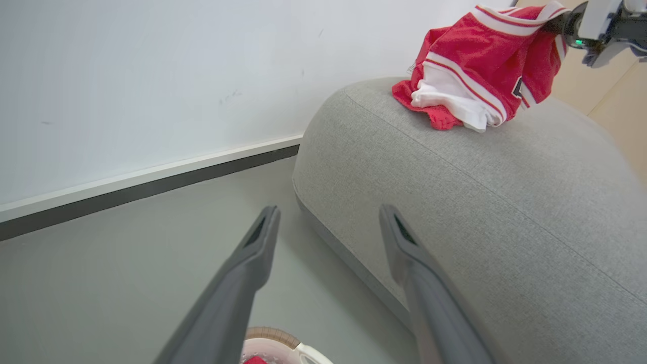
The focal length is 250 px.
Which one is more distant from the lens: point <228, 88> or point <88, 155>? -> point <228, 88>
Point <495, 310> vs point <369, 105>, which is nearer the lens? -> point <495, 310>
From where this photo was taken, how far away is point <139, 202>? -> 50.5 cm
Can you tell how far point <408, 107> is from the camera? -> 35.2 cm
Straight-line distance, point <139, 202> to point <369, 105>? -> 49.7 cm
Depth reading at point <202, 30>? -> 40.3 cm
